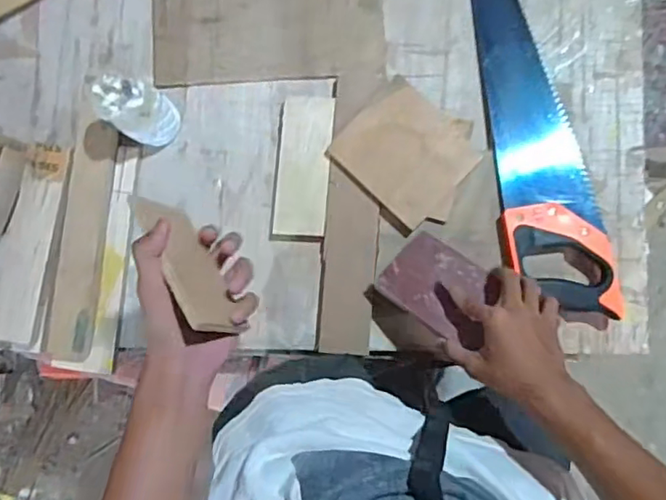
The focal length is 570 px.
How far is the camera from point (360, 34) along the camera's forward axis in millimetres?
715

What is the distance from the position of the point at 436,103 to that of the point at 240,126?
247 mm

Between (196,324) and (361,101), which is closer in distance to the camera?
(196,324)

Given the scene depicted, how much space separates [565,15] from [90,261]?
2.162ft

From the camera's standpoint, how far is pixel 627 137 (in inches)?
26.55

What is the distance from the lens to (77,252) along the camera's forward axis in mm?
713

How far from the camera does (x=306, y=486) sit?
1.447 ft

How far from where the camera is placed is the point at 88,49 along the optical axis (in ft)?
2.47

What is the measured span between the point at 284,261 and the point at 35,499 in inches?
45.33

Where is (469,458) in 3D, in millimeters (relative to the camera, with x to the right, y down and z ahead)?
(120, 182, 495)

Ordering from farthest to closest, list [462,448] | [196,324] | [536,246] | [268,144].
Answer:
1. [268,144]
2. [536,246]
3. [462,448]
4. [196,324]

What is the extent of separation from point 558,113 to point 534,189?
0.10 metres

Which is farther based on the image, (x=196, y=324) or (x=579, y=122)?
(x=579, y=122)

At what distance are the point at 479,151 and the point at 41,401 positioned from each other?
4.208ft

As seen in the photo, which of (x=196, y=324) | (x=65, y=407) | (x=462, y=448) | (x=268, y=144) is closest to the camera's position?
(x=196, y=324)

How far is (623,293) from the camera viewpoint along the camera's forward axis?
26.10 inches

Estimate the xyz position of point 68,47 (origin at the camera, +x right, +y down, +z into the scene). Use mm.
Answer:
(-344, -264, 755)

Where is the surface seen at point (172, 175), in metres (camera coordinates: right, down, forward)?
(-0.204, -0.095, 0.735)

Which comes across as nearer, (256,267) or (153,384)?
(153,384)

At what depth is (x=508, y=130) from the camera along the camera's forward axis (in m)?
0.68

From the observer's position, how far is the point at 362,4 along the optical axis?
719 millimetres

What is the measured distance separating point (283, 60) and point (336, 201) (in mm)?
198

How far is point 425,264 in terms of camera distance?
65.2 cm
